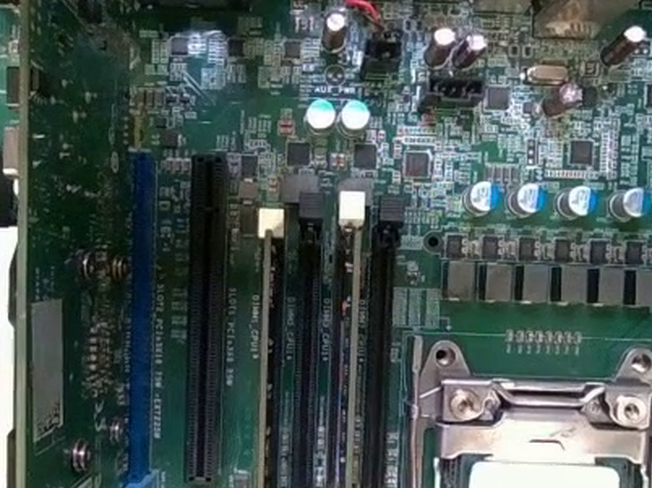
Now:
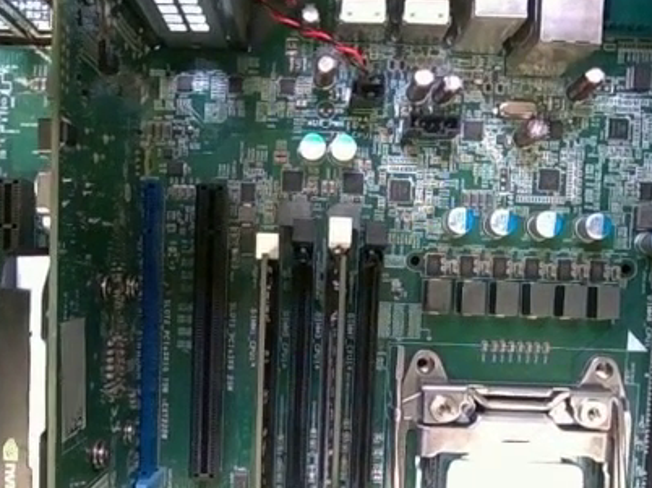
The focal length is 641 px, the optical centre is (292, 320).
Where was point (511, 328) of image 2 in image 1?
[539, 316]
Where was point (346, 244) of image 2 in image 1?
[358, 220]
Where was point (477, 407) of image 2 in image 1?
[502, 404]
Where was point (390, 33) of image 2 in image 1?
out of view
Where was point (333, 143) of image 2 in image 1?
[343, 110]
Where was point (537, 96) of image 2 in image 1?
[568, 60]
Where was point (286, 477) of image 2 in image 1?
[291, 480]
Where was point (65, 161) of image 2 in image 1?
[37, 114]
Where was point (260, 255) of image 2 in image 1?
[263, 233]
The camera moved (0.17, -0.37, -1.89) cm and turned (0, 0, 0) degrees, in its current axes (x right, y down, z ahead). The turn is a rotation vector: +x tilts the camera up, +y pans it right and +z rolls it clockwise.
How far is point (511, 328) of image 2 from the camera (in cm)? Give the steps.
Same point in image 1: (539, 316)
Lens distortion: small
With the camera's turn undone = (539, 316) rotated by (0, 0, 0) degrees = (539, 316)
Disparity in x = 539 - 511 = 28 px
Pixels from centre = 539 - 292 = 247 px
Depth = (focal length × move right - pixels from centre × move ahead) / disparity = (641 × 0.17 - 247 × (-1.89)) / 28 = (108.97 - (-466.83)) / 28 = 575.8 / 28 = 20.6 cm
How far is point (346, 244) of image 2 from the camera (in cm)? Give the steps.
Same point in image 1: (358, 220)
Lens distortion: small
With the camera's turn undone = (358, 220) rotated by (0, 0, 0) degrees = (358, 220)
Disparity in y = 220 - 244 = -24 px
Pixels from centre = 220 - 320 = -100 px
Depth = (focal length × move down - pixels from centre × move ahead) / disparity = (641 × (-0.37) - (-100) × (-1.89)) / (-24) = (-237.17 - 189) / (-24) = -426.17 / (-24) = 17.8 cm
